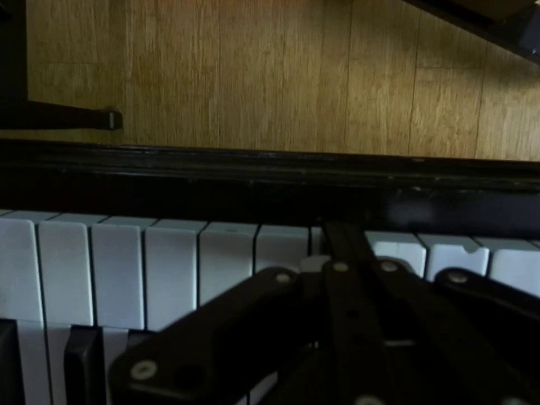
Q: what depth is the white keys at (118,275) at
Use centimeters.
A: 17.8 cm
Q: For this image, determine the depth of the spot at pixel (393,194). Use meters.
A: 0.179 m
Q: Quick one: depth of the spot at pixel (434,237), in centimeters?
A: 17.5 cm
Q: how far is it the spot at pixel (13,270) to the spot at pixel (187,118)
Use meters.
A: 0.749 m
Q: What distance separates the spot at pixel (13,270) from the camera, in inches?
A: 7.1 in
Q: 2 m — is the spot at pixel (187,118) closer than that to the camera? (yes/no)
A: yes
